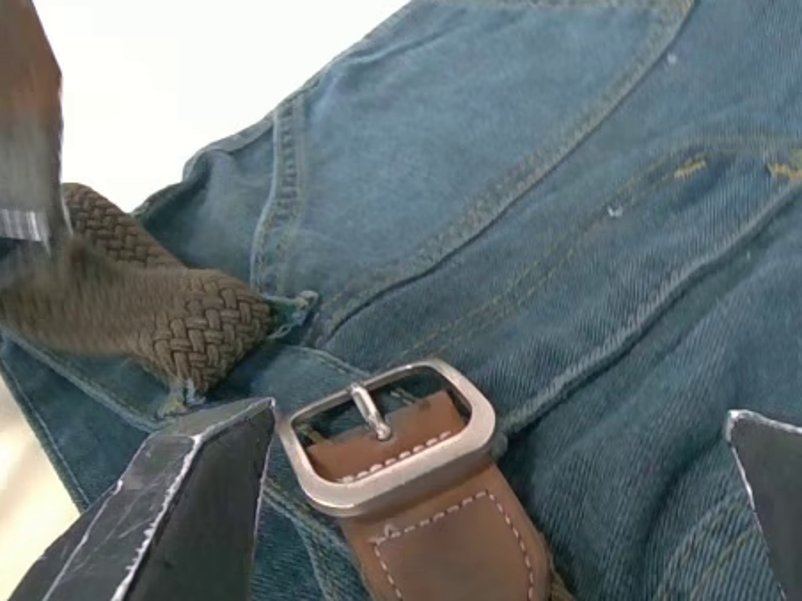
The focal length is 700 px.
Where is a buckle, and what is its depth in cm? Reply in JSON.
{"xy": [444, 461], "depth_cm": 14.1}
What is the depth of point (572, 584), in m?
0.132
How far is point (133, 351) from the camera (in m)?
0.191
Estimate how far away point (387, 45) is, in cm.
31.6
